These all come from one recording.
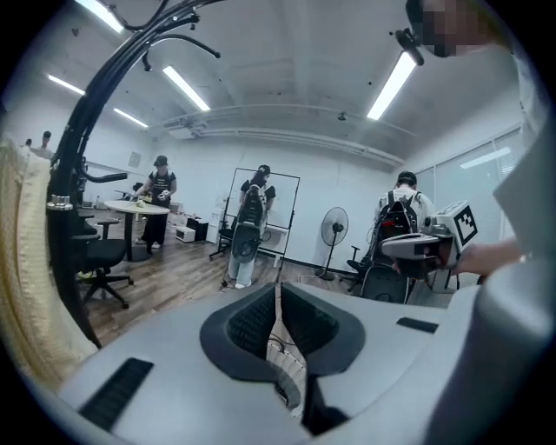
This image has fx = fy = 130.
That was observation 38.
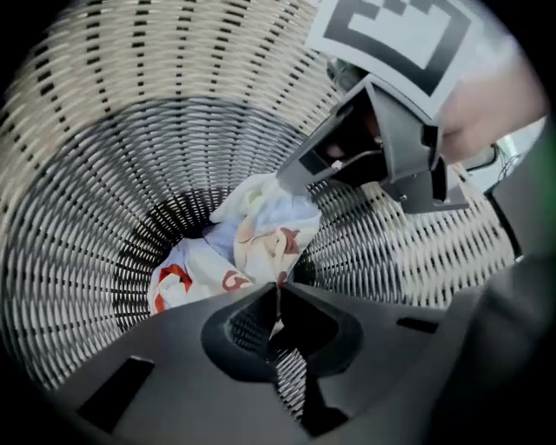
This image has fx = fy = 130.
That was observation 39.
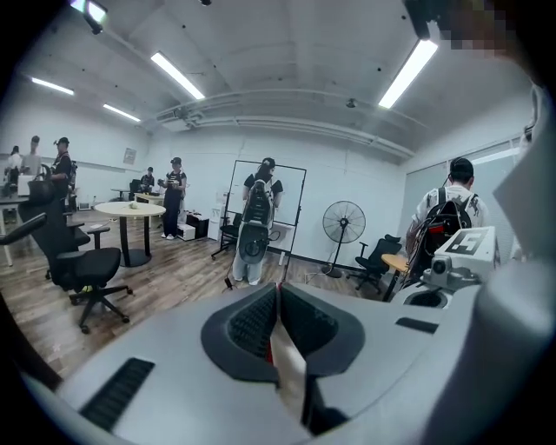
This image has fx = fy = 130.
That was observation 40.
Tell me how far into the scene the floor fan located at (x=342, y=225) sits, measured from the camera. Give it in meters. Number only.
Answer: 2.27
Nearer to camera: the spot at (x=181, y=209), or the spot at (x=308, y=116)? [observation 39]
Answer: spot at (x=308, y=116)
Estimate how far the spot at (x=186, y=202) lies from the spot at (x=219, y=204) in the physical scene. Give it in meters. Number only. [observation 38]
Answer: 1.26
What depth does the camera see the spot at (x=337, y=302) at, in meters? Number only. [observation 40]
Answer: 0.07
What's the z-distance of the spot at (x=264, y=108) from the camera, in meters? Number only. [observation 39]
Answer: 0.12
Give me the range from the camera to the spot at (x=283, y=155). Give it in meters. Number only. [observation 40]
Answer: 2.78
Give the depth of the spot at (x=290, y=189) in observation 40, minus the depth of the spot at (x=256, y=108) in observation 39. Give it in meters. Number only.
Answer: 1.86
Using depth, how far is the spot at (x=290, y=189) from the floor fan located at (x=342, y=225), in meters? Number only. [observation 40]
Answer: 1.19
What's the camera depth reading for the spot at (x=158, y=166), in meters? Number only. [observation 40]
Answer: 3.36
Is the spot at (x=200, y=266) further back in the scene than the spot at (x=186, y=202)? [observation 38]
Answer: No.
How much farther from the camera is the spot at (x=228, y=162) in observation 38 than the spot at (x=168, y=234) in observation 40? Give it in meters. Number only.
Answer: 0.93
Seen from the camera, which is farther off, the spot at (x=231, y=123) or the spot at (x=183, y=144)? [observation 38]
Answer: spot at (x=183, y=144)
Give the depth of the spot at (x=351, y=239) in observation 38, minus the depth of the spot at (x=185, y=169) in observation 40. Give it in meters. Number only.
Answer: -0.47
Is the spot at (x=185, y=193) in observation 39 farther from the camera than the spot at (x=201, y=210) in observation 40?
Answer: No.
